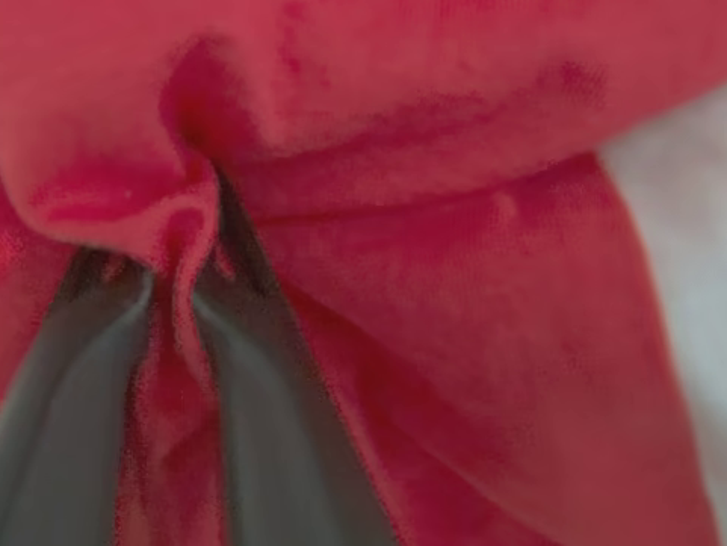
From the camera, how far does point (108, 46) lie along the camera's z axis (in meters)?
0.07

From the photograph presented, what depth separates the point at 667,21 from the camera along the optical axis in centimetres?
9.1

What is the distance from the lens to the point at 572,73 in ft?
0.30

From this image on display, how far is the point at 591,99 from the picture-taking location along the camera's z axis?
9.4 centimetres

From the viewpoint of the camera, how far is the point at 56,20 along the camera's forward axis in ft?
0.24

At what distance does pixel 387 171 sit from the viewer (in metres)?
0.10

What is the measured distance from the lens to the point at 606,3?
89mm
